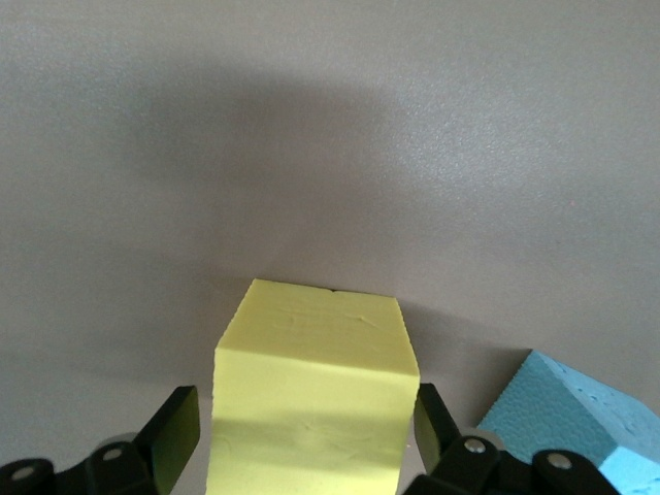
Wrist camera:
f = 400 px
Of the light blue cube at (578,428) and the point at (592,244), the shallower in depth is the light blue cube at (578,428).
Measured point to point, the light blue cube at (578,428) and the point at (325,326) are 96 mm apart.
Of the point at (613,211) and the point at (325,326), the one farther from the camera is the point at (613,211).
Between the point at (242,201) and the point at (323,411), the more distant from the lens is the point at (242,201).
